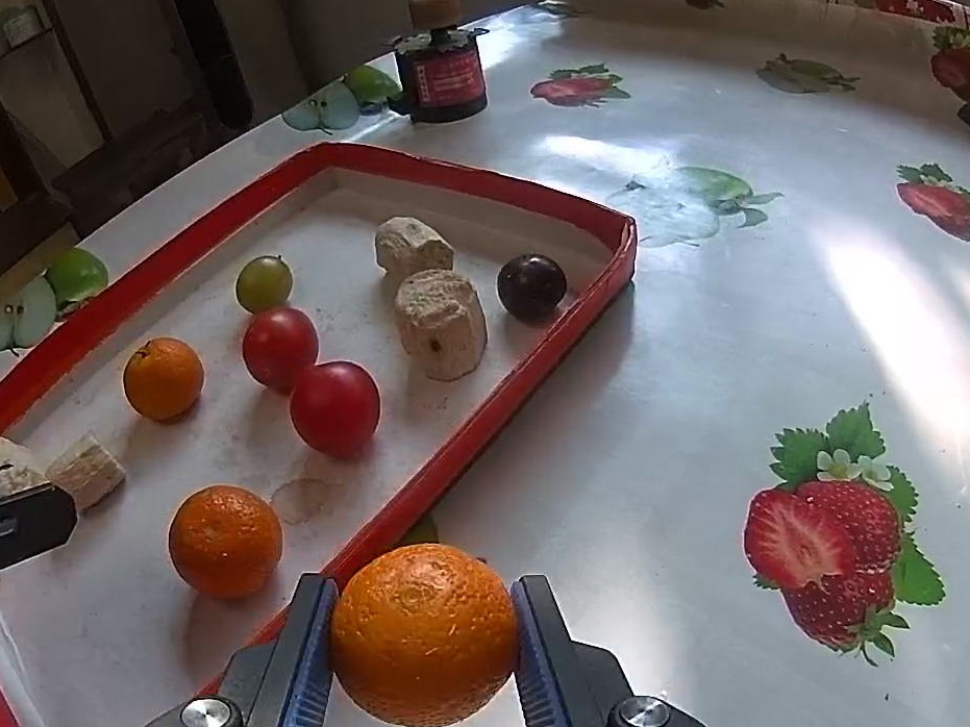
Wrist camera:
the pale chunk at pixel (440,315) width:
0.032 m
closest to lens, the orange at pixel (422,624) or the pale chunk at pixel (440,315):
The orange
